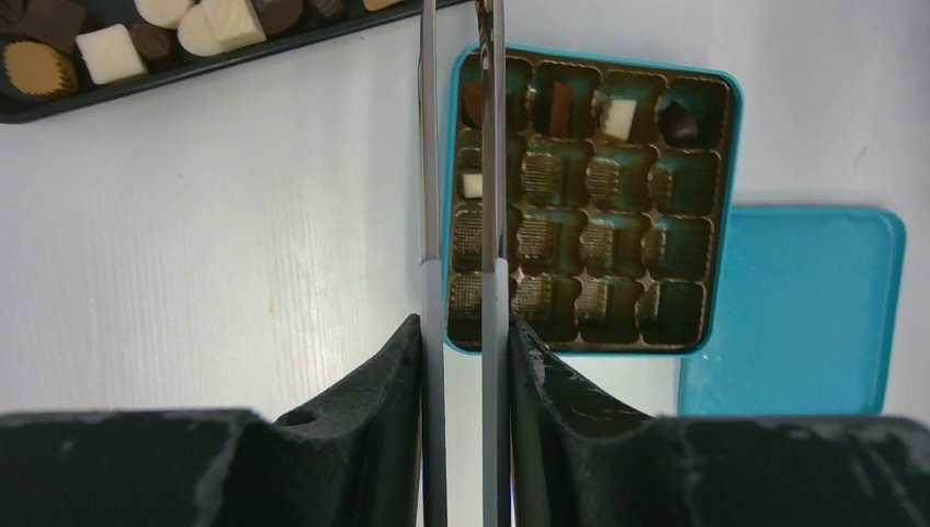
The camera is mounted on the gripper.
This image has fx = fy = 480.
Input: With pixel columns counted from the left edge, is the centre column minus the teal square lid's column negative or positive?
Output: negative
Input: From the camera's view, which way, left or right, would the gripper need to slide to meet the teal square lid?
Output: right
